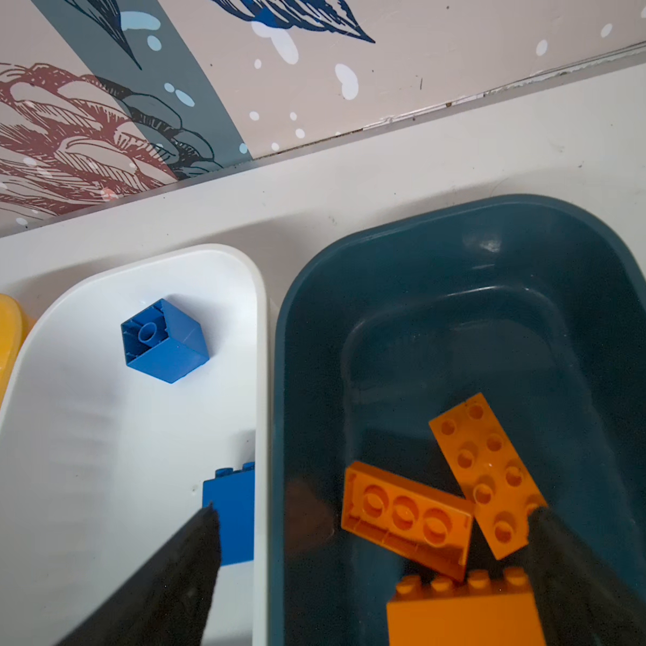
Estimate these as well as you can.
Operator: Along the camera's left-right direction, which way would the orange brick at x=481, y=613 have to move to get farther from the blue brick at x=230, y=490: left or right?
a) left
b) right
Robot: b
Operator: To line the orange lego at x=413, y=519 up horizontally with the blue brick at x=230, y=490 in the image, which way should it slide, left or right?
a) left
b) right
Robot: a
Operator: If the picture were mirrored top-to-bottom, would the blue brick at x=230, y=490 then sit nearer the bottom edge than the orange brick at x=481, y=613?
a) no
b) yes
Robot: b
